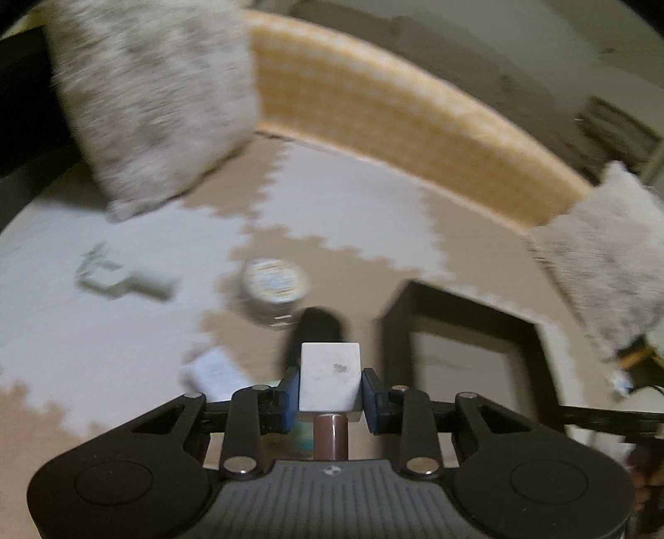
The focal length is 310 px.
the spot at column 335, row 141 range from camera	565 mm
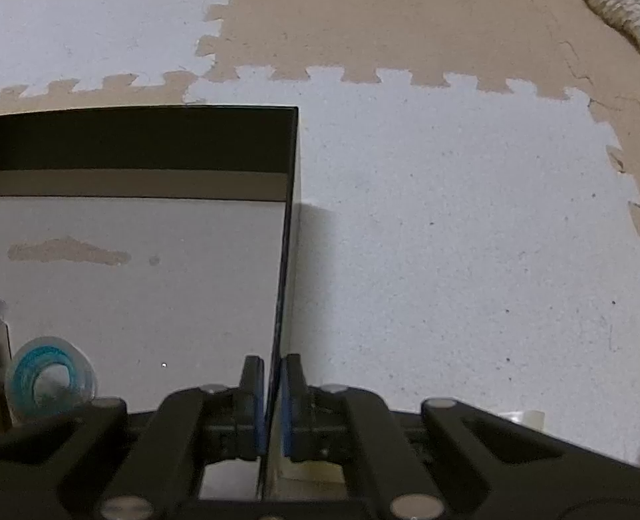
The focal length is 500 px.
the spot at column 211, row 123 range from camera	211 mm
